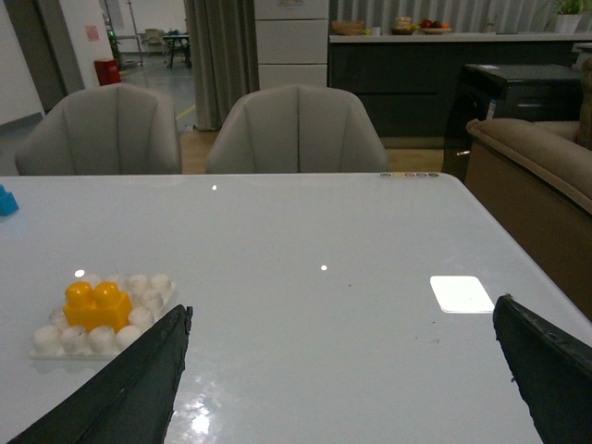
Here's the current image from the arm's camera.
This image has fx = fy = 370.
[request] What distance is pixel (564, 181) from the camera at, in centimeters?
[reply] About 106.6 cm from the camera.
[request] What distance is pixel (429, 346) from the camera at, in centimeters?
[reply] About 42.6 cm from the camera.
[request] What distance is pixel (116, 102) from the camera at, in centimeters?
[reply] About 107.6 cm from the camera.
